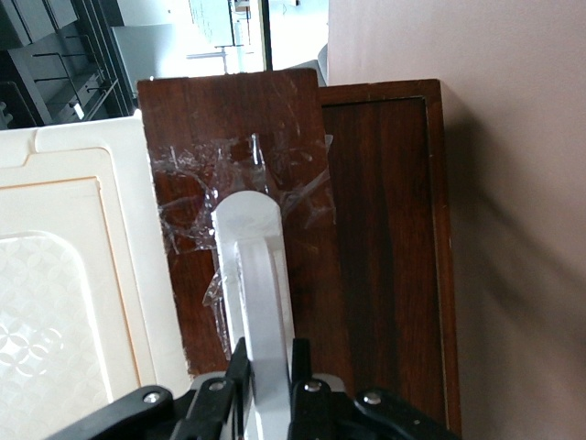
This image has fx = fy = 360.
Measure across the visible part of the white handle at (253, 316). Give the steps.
Actual span ≈ 2.9 cm
Opposite edges: (228, 320), (292, 311)
Apparent span = √((292 − 228)² + (320 − 311)²) = 65 px
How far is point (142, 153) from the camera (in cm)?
24.1
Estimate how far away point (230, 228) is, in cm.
15.6
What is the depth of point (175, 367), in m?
0.27
